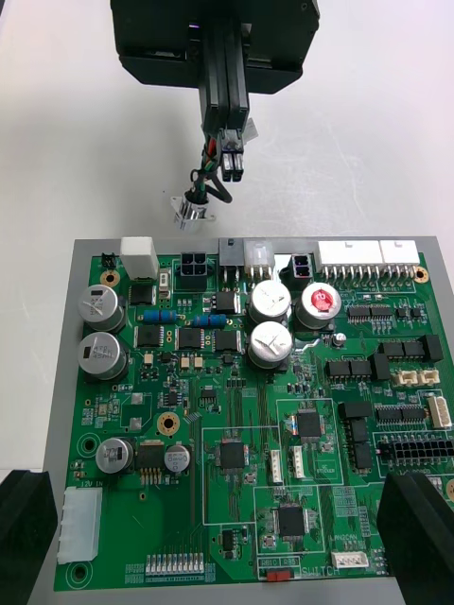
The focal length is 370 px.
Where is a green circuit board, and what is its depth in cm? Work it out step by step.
Location: (281, 503)
Edge pixels: (73, 423), (435, 423)
Apparent span = 435 - 73 = 362 px
Actual span: about 15.5 cm
Depth = focal length * actual span / apparent span = 370 * 15.5 / 362 = 15.8 cm
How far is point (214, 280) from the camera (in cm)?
18.6
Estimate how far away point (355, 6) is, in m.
0.542
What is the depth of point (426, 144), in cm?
43.8
